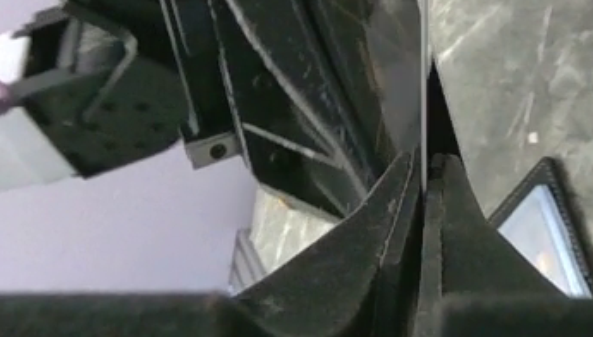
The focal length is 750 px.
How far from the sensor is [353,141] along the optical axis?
0.219 m

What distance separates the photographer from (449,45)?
0.425 meters

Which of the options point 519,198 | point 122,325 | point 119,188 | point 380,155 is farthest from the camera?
point 119,188

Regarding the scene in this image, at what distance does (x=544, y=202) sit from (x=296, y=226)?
1.339 ft

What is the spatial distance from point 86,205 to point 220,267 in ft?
0.554

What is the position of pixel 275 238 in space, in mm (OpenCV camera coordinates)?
(-16, 67, 765)

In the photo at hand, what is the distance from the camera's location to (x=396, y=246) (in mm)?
96

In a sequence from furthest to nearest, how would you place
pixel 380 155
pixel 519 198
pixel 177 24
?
pixel 519 198
pixel 177 24
pixel 380 155

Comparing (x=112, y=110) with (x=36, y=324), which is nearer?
(x=36, y=324)

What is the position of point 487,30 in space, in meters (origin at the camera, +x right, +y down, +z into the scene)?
(0.101, -0.073, 0.383)

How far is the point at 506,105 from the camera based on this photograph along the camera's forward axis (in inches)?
14.20

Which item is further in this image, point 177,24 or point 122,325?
point 177,24

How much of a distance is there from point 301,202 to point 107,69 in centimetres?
12.5

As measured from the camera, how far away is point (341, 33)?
0.230m

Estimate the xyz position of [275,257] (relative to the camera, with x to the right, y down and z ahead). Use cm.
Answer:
(-1.6, 8.4, 75.8)

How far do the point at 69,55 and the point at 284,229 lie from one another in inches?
16.19

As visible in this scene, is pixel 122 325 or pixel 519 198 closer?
pixel 122 325

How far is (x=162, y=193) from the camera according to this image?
34.51 inches

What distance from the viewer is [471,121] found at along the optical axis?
1.296ft

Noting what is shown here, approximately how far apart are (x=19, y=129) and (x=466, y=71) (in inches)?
8.63

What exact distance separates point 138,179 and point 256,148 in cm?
62.1

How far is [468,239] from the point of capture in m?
0.095

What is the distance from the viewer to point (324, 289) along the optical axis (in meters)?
0.083
